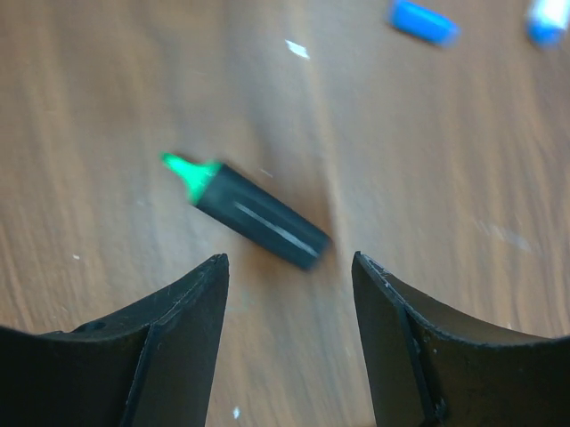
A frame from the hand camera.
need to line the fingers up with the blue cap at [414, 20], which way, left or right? Right.
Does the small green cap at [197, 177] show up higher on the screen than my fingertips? Yes.
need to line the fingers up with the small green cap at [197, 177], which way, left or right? Left.
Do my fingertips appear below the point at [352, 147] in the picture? Yes.
